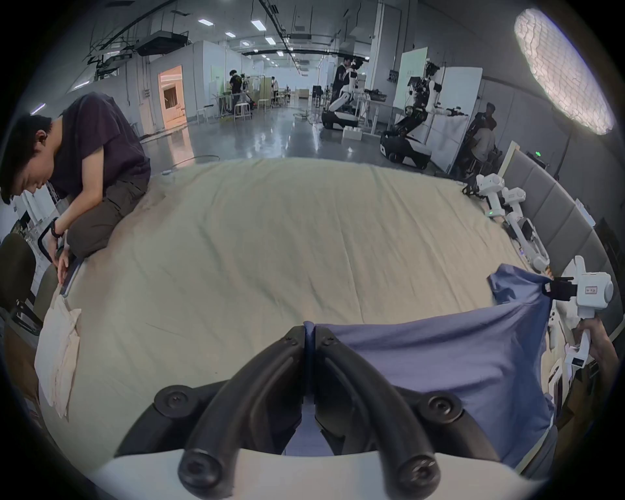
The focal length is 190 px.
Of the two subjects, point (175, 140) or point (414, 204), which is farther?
point (175, 140)

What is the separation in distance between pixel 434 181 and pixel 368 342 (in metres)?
0.79

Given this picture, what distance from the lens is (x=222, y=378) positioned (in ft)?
0.61

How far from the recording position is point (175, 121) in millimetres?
3990

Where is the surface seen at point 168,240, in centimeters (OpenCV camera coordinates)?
(-32.5, -2.4, 33.2)

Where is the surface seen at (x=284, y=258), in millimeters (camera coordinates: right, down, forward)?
(-51, 14, 327)

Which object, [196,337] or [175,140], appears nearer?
[196,337]

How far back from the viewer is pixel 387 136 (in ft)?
6.68

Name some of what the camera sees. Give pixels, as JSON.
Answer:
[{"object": "person", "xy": [84, 175]}]

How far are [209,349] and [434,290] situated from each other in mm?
397

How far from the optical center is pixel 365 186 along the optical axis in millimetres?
544

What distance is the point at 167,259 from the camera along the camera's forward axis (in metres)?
0.30

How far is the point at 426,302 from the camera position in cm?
28.5

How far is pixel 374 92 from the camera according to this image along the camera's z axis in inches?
95.99

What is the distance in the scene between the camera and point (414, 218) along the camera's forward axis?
1.485 ft

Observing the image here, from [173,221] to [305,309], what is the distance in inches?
15.24

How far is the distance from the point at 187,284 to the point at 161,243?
0.15m

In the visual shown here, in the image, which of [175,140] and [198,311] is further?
[175,140]
